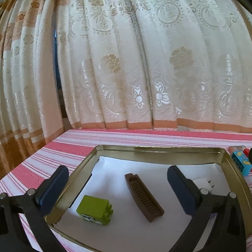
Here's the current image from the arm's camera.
Who is nearer to the camera, the surface at (35, 104) or the brown comb at (144, 196)? Reply in plain English. The brown comb at (144, 196) sits closer.
How far does the green toy brick at (94, 210) sit from the gold metal tray at (156, 149) in inches? Round it. Reply in plain English. approx 6 inches
Taking depth into account, what's the distance between the surface at (130, 186) and the surface at (93, 156) in inches? Round it. Reply in plain English. Around 4 inches.
Compare the depth of the surface at (93, 156) and the surface at (90, 219); which is closer to the camera? Reply in plain English. It's the surface at (90, 219).
nearer the camera? the gold metal tray at (156, 149) or the surface at (191, 186)
Reply in plain English. The surface at (191, 186), I think.
What distance is the surface at (130, 186) from the camera at in inches? Round it. Reply in plain English. Approximately 7 inches.
From this vantage point, how far off is the green toy brick at (94, 210) in inches? Round it. Reply in plain English. Estimated at 5 inches.
